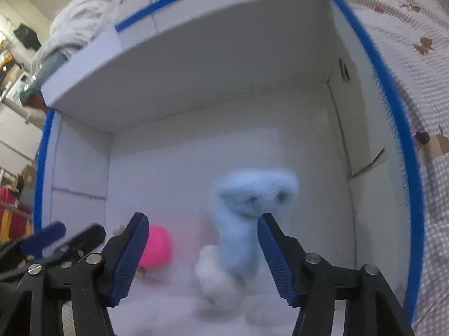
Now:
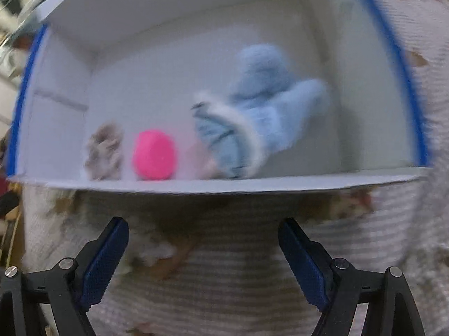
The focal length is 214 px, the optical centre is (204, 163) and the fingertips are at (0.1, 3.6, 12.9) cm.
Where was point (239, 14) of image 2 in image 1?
[261, 106]
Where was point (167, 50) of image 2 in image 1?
[185, 146]
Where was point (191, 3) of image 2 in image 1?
[208, 91]
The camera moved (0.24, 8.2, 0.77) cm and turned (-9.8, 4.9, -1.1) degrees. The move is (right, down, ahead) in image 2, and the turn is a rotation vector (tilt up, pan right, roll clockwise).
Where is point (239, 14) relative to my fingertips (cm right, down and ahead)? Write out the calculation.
In image 1: (261, 106)
Lens distortion: too large to triangulate
Estimated depth ~ 20.5 cm
Right of the camera ~ 4.2 cm
Down from the camera ~ -17.6 cm
From the fingertips = (right, down, depth) - fingertips = (4.2, -17.6, 20.5) - (0.1, 3.6, 12.9) = (4.1, -21.2, 7.6) cm
Between the fingers? no
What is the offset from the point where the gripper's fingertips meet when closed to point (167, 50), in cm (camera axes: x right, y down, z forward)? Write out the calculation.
In image 1: (185, 146)
Lens distortion: too large to triangulate
Estimated depth ~ 23.6 cm
Right of the camera ~ -4.5 cm
Down from the camera ~ -14.1 cm
From the fingertips = (right, down, depth) - fingertips = (-4.5, -14.1, 23.6) - (0.1, 3.6, 12.9) = (-4.6, -17.7, 10.7) cm
Between the fingers? no
